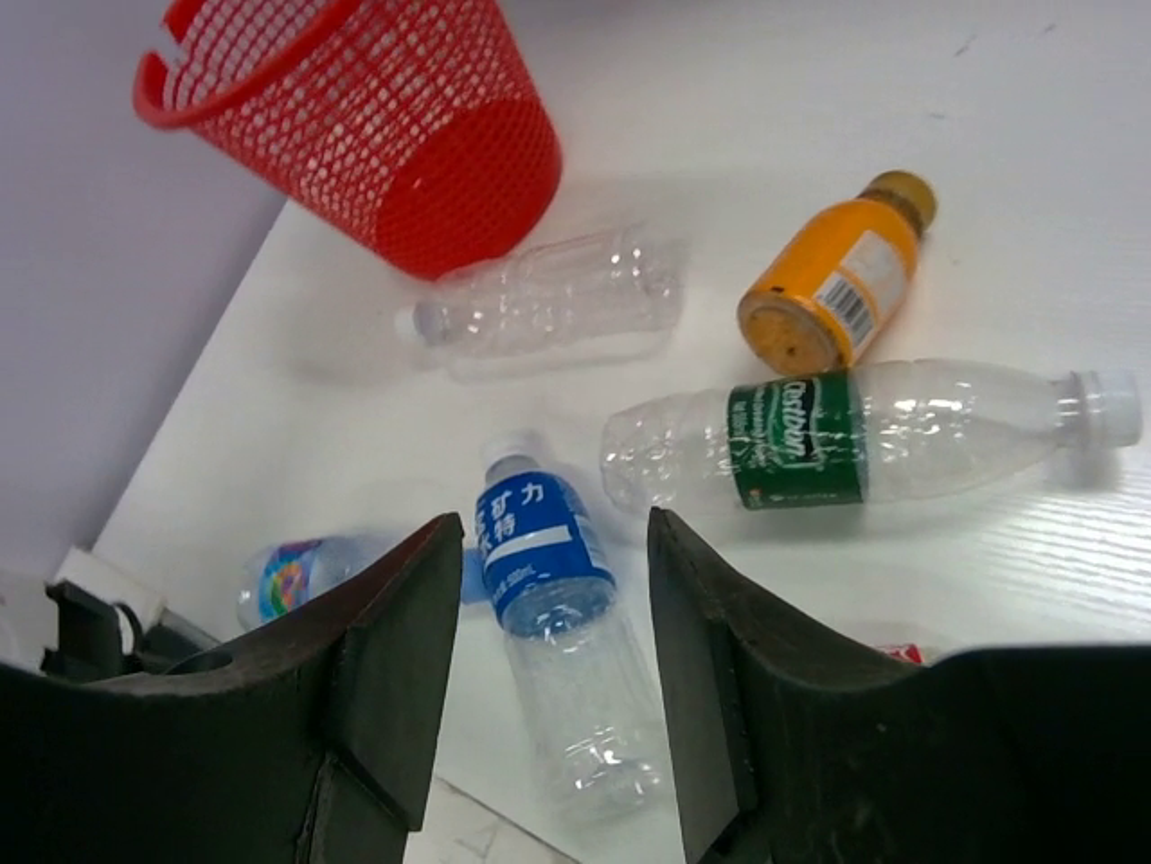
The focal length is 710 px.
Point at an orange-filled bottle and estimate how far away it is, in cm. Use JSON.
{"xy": [813, 314], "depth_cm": 32.4}
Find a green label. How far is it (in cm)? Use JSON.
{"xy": [794, 440], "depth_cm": 31.1}
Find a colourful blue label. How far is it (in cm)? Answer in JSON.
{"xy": [533, 526], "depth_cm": 35.8}
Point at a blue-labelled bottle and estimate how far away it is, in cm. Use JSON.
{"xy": [585, 688], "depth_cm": 37.3}
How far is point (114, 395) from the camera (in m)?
0.682
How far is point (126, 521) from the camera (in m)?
0.649
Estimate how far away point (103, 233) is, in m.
0.651
